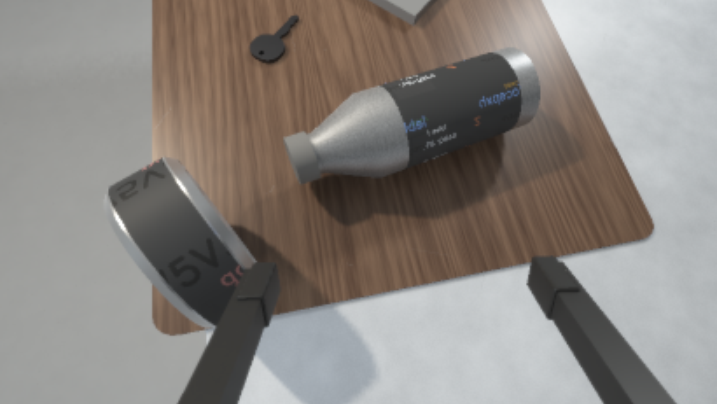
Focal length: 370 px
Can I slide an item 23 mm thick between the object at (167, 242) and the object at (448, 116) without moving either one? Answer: yes
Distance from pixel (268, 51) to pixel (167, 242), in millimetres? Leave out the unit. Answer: 194
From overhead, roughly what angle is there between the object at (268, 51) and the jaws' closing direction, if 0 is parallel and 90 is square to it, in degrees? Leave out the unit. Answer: 60
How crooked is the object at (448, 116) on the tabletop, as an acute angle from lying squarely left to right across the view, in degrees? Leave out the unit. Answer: 23
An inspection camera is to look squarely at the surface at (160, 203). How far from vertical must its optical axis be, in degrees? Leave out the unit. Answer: 4
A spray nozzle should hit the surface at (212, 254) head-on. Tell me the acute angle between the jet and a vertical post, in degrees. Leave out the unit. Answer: 36
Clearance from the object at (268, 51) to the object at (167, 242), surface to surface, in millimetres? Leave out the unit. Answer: 122
